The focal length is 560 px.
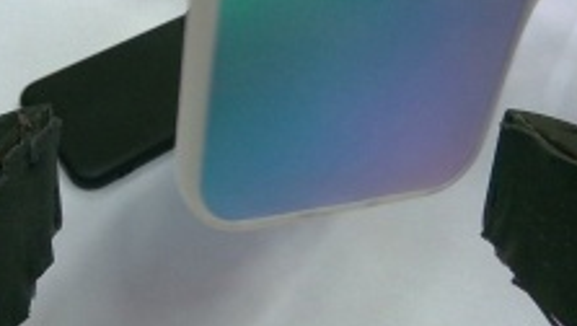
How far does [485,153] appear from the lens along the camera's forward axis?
29.3 cm

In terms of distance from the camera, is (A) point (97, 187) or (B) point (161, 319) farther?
(A) point (97, 187)

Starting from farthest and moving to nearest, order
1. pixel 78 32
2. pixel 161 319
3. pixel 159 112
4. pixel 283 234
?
pixel 78 32, pixel 159 112, pixel 283 234, pixel 161 319

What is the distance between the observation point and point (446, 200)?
0.27 meters

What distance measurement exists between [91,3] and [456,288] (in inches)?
10.33

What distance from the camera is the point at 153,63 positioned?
296 mm

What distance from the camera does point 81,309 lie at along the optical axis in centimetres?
22.1

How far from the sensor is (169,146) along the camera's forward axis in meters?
0.27

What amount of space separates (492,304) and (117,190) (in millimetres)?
168

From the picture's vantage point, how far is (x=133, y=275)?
23.3cm

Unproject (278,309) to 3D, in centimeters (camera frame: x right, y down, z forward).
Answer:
(-0.5, 5.8, 23.2)

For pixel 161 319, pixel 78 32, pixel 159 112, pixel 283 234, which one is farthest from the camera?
pixel 78 32

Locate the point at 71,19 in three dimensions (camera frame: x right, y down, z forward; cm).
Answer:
(-13.4, -8.8, 32.7)

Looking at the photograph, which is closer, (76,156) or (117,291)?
(117,291)

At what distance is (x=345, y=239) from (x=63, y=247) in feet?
0.40

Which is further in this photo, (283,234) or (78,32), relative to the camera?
(78,32)

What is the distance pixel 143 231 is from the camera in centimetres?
24.5

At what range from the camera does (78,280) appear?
22.8 centimetres

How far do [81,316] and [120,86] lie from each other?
4.72 inches

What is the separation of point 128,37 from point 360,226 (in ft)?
0.57

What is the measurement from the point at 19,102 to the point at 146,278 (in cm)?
12.0

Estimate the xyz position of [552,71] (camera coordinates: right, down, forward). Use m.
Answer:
(0.149, -0.053, 0.336)

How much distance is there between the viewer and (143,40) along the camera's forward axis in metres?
0.31
